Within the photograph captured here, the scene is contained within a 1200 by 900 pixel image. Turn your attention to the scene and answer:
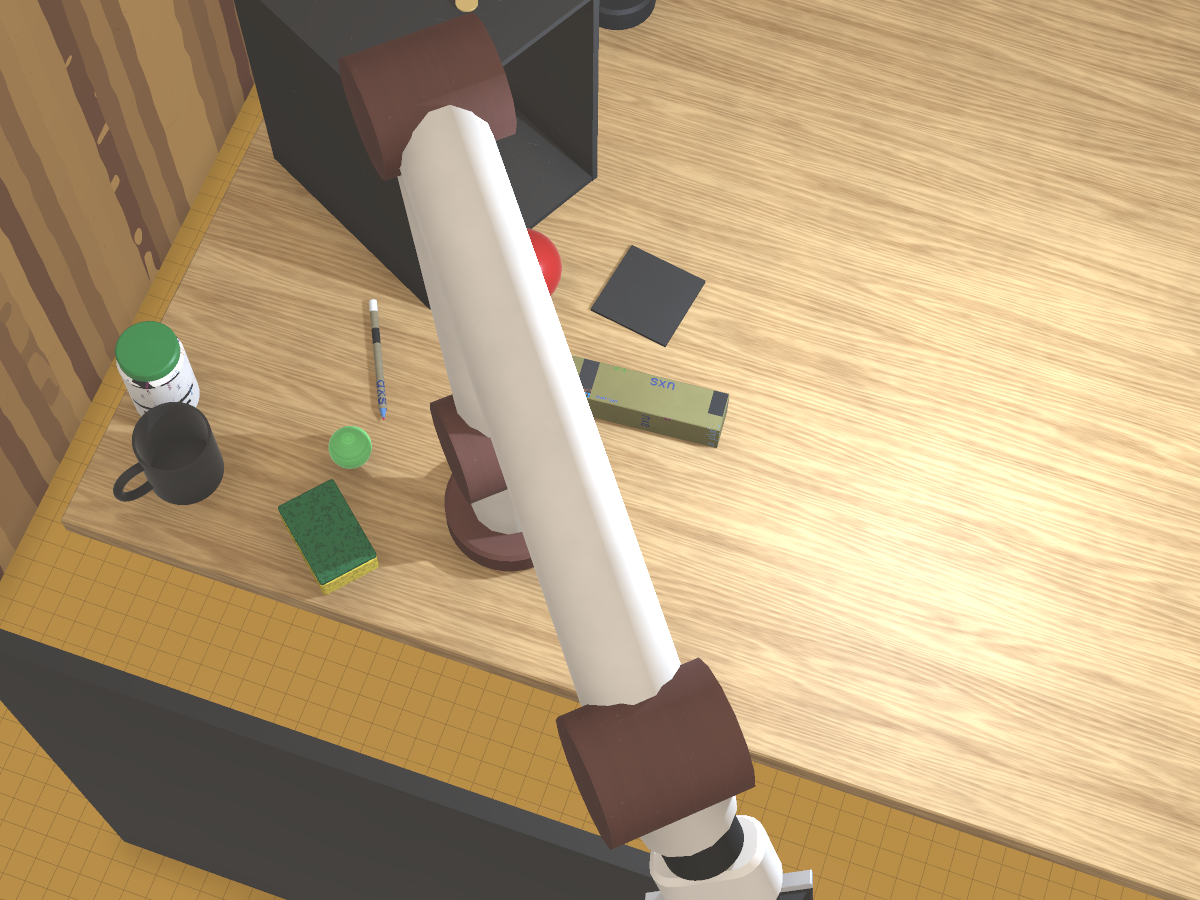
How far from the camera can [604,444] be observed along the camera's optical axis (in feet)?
6.577

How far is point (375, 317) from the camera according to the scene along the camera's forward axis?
2.055 meters

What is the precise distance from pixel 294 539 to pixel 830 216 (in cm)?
67.2

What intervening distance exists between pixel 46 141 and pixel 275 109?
50.7 centimetres

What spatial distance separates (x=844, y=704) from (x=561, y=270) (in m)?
0.533

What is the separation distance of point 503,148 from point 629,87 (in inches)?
6.41

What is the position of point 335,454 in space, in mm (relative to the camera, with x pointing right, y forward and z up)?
(-263, 1961, -4)

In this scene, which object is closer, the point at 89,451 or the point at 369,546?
the point at 369,546

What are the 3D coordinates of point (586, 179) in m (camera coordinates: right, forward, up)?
(-0.015, 2.130, 0.292)

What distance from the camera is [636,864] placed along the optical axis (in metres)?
1.712

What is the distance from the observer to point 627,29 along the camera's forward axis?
222.3 centimetres

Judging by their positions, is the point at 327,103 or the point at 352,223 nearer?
the point at 327,103

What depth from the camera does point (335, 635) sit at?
264.1 centimetres

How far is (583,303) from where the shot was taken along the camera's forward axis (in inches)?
81.64

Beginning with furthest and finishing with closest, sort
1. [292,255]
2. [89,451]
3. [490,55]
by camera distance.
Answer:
[89,451], [292,255], [490,55]

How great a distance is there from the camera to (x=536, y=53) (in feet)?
6.666

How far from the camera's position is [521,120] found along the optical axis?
7.091 ft
